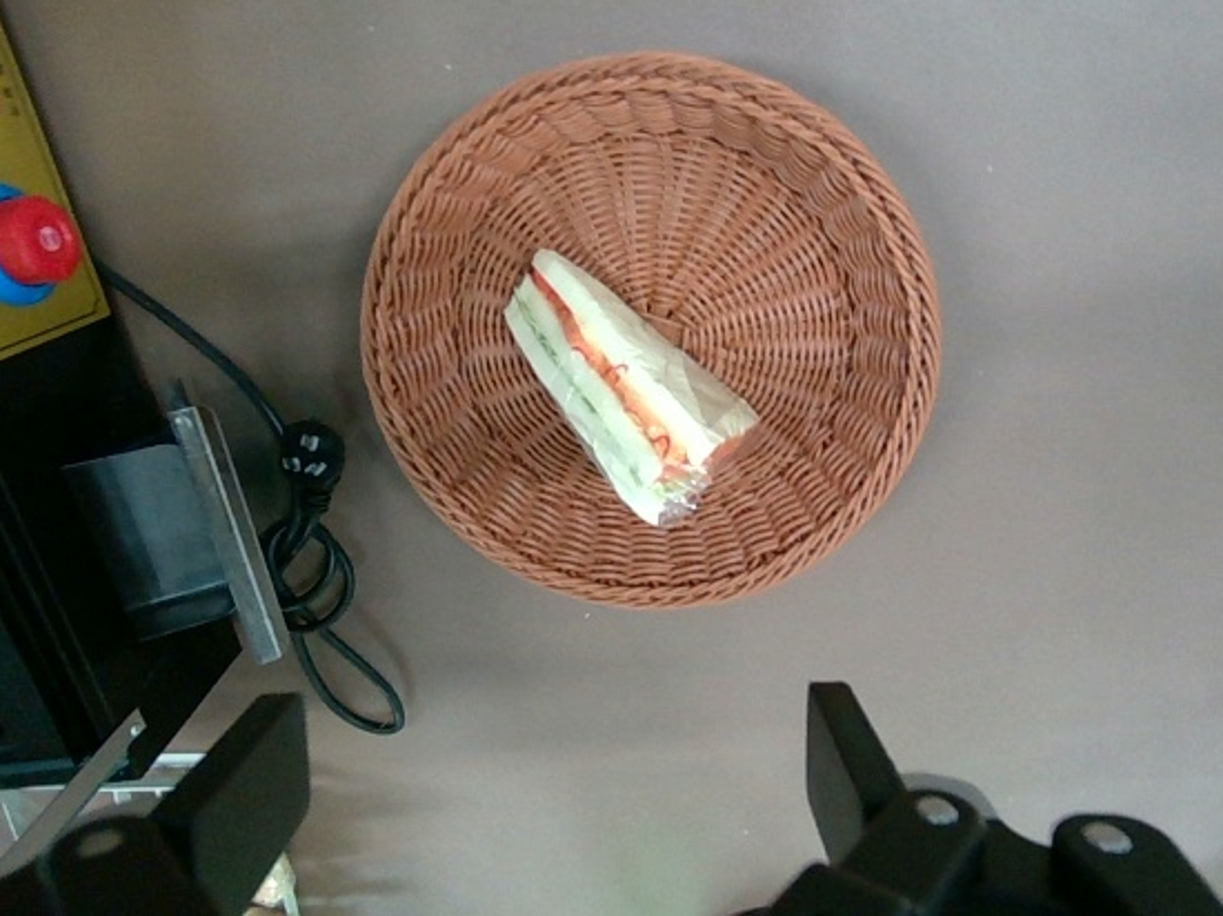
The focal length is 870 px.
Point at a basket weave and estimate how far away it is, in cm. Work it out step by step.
Location: (701, 187)
Edge pixels: (363, 330), (939, 330)
Size in the image = 939 - 363 = 576 px
Actual size ≈ 29.2 cm
Depth = focal length · actual size / size in the image = 870 · 29.2 / 576 = 44.1 cm
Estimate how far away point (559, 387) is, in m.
0.431
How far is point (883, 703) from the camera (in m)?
0.569
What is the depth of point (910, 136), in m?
0.449
